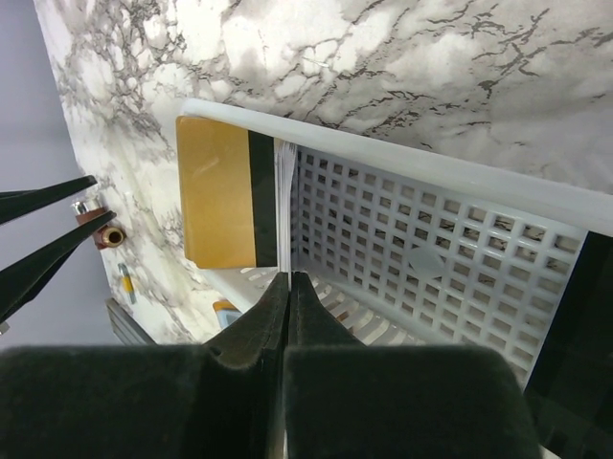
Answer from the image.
depth at the basket at (431, 167) = 101 mm
the spot at pixel (98, 228) or the spot at pixel (439, 120) in front = the spot at pixel (439, 120)
lens-to-spot at pixel (121, 254) distance = 542 mm
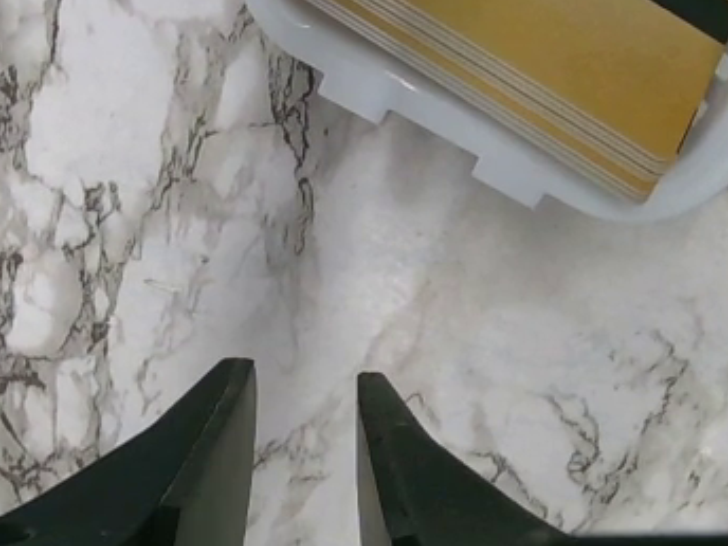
depth at the spot at pixel (553, 140) = 152 mm
the spot at pixel (373, 337) or the spot at pixel (481, 83) in front = the spot at pixel (481, 83)
lens-to-white-and-grey marbled table at (32, 238) distance = 244 mm
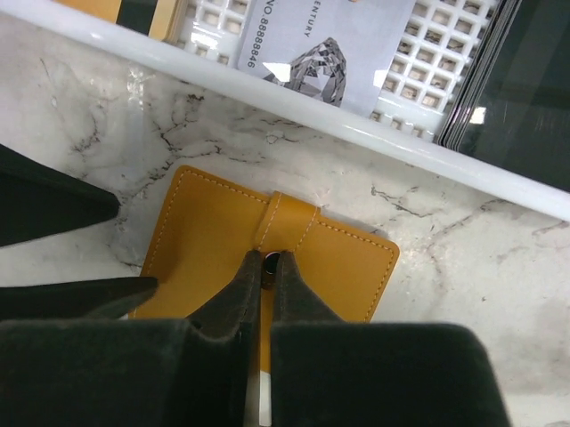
depth at the silvery-white card at (321, 44) = 127 mm
the spot at pixel (52, 193) or the card holder at (205, 231) in front = the spot at pixel (52, 193)
lens-to-spot at pixel (128, 265) distance = 169 mm
